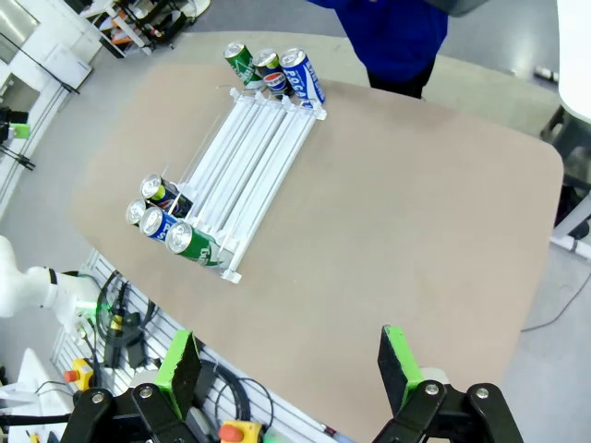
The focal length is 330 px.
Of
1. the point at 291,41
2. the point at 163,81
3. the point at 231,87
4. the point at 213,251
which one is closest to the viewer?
the point at 213,251

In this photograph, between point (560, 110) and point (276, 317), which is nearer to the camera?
point (276, 317)

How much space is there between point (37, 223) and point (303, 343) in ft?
10.456

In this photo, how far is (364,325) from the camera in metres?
0.504

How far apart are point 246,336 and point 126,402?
496 millimetres

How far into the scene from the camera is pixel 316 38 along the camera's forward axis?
1.992 meters

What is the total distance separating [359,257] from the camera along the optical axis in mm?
542

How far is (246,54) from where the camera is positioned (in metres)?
0.641

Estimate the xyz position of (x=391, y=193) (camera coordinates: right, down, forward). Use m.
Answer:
(0.161, -0.063, 0.557)

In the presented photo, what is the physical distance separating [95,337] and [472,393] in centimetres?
101.9

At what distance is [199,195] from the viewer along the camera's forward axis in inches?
27.30

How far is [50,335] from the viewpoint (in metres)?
2.013

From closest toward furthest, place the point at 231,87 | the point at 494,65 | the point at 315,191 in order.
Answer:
the point at 315,191, the point at 231,87, the point at 494,65

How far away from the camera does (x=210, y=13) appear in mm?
2600

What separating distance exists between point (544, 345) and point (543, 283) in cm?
26.9

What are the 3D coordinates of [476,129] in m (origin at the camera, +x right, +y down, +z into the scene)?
(0.327, -0.183, 0.536)

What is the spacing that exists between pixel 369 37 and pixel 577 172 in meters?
1.275

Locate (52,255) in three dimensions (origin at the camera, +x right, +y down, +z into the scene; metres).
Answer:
(-2.025, 0.208, 2.273)

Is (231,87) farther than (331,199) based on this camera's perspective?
Yes

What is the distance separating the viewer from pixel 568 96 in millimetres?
490

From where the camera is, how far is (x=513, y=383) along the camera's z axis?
1.087 metres

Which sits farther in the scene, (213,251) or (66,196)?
(66,196)

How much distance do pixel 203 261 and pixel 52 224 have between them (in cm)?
271.0
